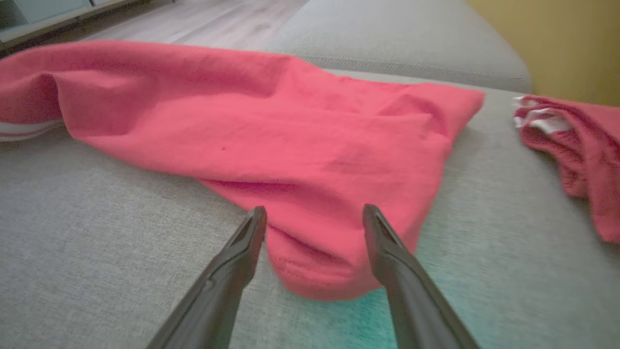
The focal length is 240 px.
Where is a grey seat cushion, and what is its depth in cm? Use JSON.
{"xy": [427, 39], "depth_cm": 45.4}
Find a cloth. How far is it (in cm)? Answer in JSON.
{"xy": [308, 142], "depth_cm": 13.2}
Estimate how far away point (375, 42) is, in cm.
45.4
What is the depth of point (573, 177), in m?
0.157
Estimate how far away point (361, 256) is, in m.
0.105
